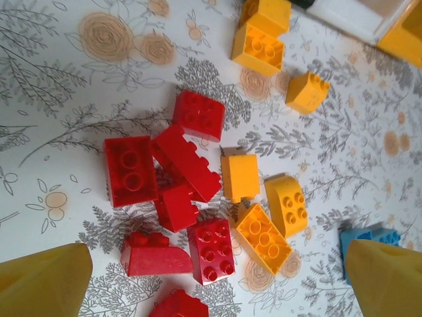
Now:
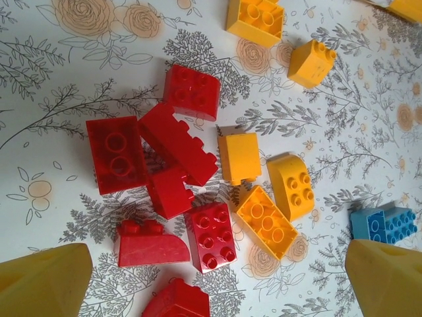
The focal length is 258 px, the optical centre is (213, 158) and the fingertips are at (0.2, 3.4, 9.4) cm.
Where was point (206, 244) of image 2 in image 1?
[207, 257]
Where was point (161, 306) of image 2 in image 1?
[163, 316]
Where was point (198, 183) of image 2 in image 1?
[202, 200]
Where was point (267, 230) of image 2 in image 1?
[263, 246]
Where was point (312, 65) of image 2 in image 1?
[308, 94]
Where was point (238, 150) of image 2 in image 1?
[239, 170]
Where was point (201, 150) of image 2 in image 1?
[207, 169]
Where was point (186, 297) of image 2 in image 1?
[187, 307]
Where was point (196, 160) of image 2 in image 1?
[202, 178]
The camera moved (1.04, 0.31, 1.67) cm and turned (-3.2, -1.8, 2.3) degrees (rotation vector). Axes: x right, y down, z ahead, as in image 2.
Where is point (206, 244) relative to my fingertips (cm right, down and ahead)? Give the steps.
Same point in image 1: (207, 257)
Lens distortion: small
Corrected for the turn = (207, 257) rotated by (3.2, 1.8, -2.3) degrees = (219, 241)
Disparity in x = 219 − 206 = 13 px
Pixels from centre = 219 − 213 = 6 px
Depth = (focal length × move right − pixels from centre × move ahead) / disparity = (258 × 1.04 − 6 × 1.67) / 13 = (268.32 − 10.02) / 13 = 258.3 / 13 = 19.9 cm
Right of the camera = (x − centre x) × depth / focal length = (206 − 213) × 19.9 / 258 = -0.5 cm
Down from the camera = (y − centre y) × depth / focal length = (244 − 158) × 19.9 / 258 = 6.6 cm
From the fingertips = (right, down, depth) − fingertips = (-0.5, 6.6, 19.9) − (0.2, 3.4, 9.4) = (-0.7, 3.2, 10.5) cm
Would closing now pinch that exact spot? no
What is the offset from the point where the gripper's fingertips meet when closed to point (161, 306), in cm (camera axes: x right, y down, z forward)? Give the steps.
Same point in image 1: (163, 316)
Lens distortion: small
Corrected for the turn = (163, 316) rotated by (3.2, 1.8, -2.3) degrees = (179, 298)
Disparity in x = 179 − 161 = 18 px
Pixels from centre = 179 − 213 = -34 px
Depth = (focal length × move right − pixels from centre × move ahead) / disparity = (258 × 1.04 − (-34) × 1.67) / 18 = (268.32 − (-56.78)) / 18 = 325.1 / 18 = 18.1 cm
Right of the camera = (x − centre x) × depth / focal length = (161 − 213) × 18.1 / 258 = -3.6 cm
Down from the camera = (y − centre y) × depth / focal length = (306 − 158) × 18.1 / 258 = 10.4 cm
From the fingertips = (right, down, depth) − fingertips = (-3.6, 10.4, 18.1) − (0.2, 3.4, 9.4) = (-3.8, 7.0, 8.7) cm
Would closing now pinch that exact spot? no
